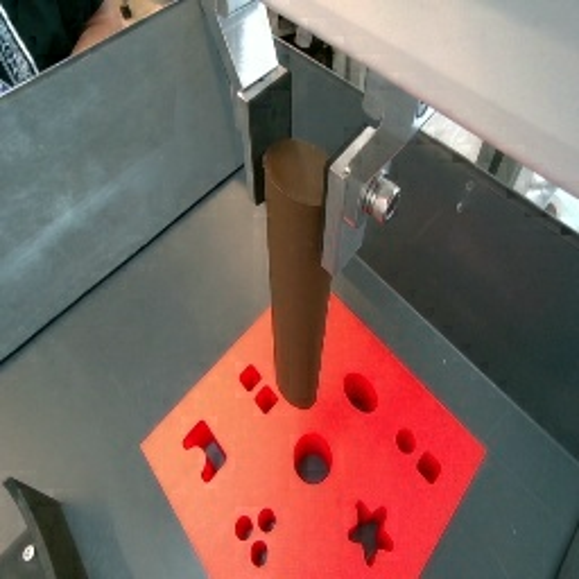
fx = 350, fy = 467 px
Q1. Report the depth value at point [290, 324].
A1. Approx. 7.1 inches.

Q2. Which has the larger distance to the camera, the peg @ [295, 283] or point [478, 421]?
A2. Point [478, 421].

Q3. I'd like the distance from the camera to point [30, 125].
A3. Approx. 18.0 inches.

